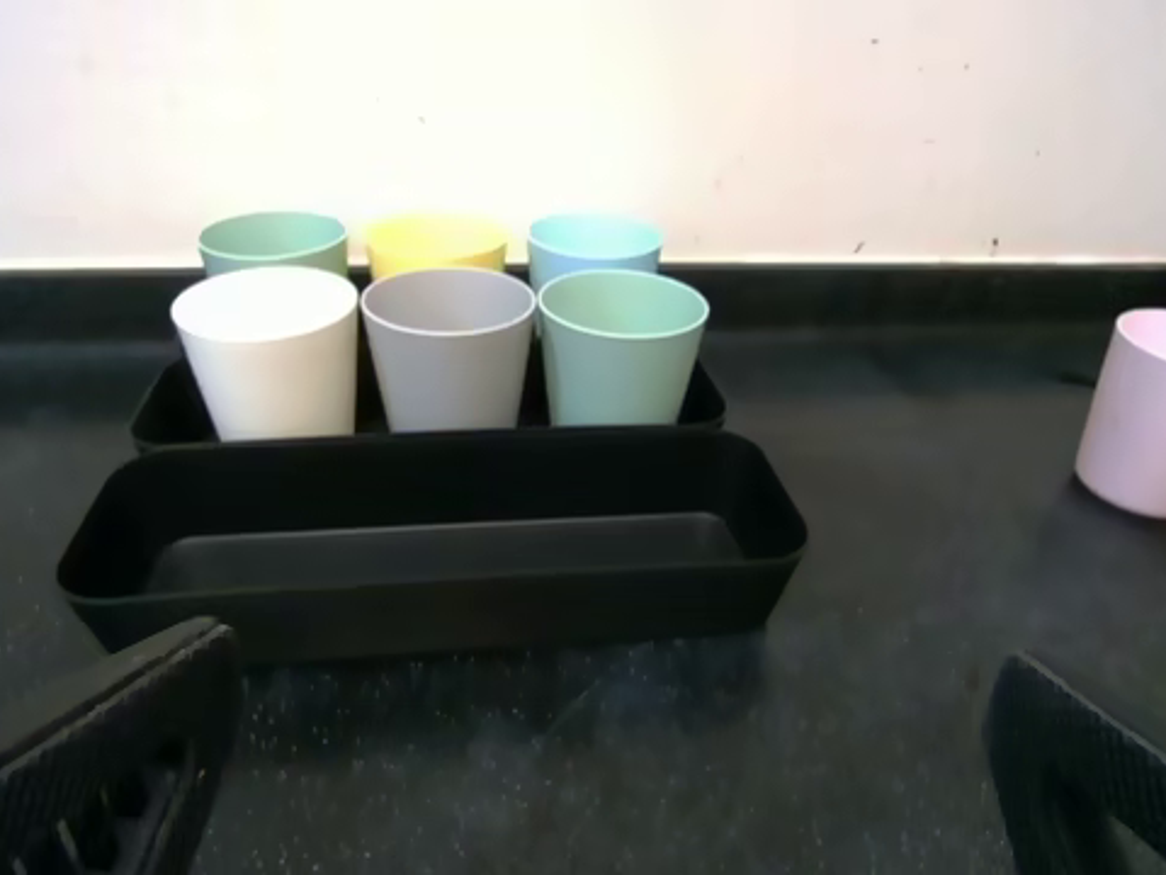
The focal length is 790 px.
the green cup at (642, 373) width (real) = 6.9 cm
the green cup at (642, 373) depth (from camera) = 35.2 cm
